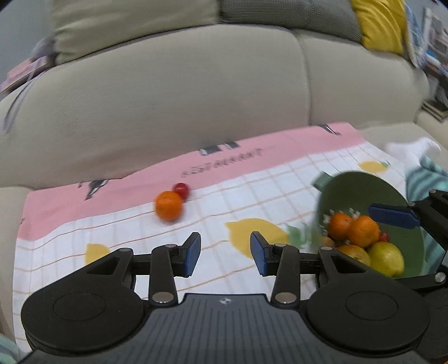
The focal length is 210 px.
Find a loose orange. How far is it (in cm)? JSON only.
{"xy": [168, 206], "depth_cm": 30.4}
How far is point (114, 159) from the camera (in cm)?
40.4
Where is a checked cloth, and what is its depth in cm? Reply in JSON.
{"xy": [140, 232], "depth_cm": 30.3}
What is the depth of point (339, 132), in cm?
46.2
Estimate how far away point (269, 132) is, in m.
0.485
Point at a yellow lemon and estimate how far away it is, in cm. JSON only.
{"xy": [388, 258], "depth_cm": 20.3}
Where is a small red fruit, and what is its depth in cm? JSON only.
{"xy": [182, 190], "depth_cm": 33.7}
